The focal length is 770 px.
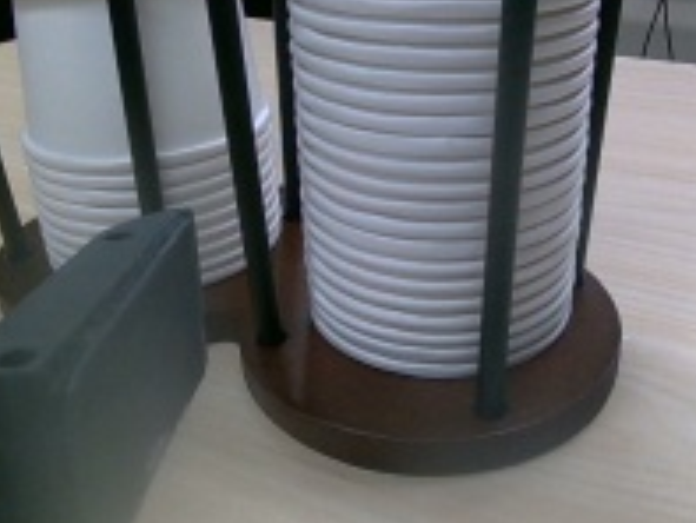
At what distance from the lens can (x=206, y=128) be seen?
0.222 metres

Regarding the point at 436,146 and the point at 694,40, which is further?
the point at 694,40

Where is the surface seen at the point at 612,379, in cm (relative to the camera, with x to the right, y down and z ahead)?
(7.0, 3.1, 19.9)

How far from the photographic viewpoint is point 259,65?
19.98 inches

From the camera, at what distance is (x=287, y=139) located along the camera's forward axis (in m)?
0.261

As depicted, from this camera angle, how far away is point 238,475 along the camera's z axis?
189mm

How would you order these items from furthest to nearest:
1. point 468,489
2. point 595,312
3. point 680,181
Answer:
point 680,181 → point 595,312 → point 468,489

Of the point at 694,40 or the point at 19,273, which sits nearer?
the point at 19,273

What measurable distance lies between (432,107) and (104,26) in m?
0.097

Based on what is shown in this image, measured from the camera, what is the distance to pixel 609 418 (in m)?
0.194

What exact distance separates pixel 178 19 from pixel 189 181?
4.5 cm

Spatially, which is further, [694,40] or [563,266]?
[694,40]

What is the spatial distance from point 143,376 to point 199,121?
0.143m

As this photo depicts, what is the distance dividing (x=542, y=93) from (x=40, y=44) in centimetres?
13.6

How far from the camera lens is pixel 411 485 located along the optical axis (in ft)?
0.594

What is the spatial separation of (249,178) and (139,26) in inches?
2.15

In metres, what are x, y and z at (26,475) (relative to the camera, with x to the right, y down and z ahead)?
(-0.028, 0.019, 0.072)

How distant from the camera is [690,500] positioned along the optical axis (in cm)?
16.9

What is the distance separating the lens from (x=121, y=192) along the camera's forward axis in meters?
0.220

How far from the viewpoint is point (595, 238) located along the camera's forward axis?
275 mm

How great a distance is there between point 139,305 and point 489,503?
0.374 ft

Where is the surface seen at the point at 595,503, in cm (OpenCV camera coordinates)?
(5.6, 5.4, 17.1)

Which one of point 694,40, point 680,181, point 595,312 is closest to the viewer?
point 595,312
